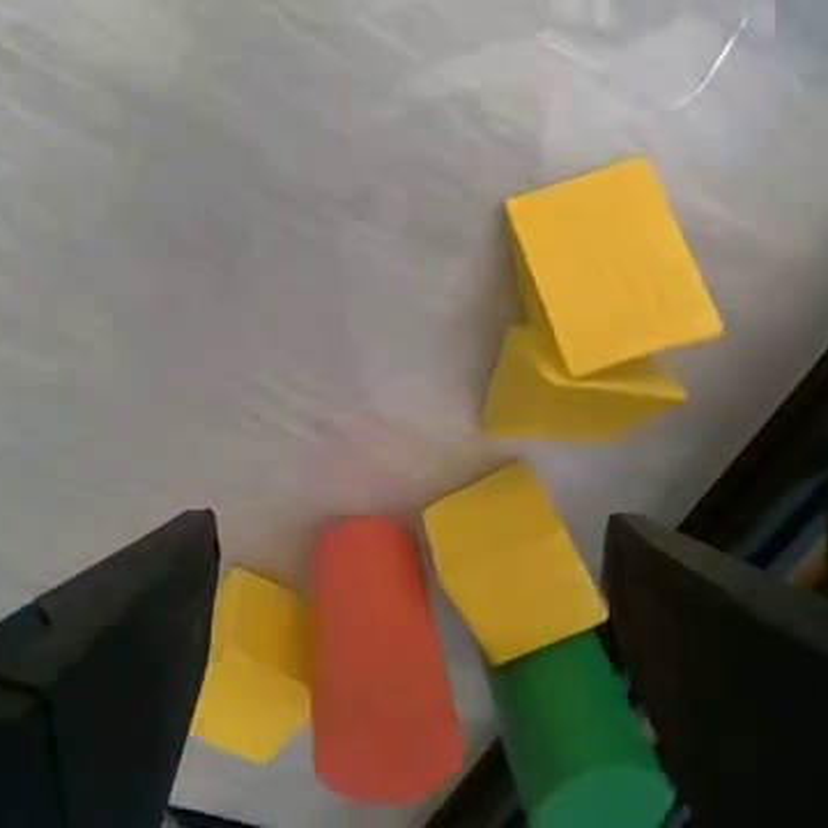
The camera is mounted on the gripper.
If you subtract the horizontal image position of the orange-yellow block near <251, 714> from that of the orange cylinder near <385, 723>, measured from the left edge, is the result positive?

yes

If a reach ended at the orange-yellow block near <251, 714> instead of the green cylinder near <585, 767>, which way must the arm go to fix it, left or right?

right

